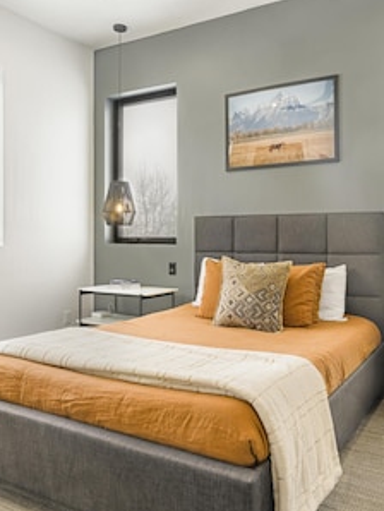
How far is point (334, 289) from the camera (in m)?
3.230
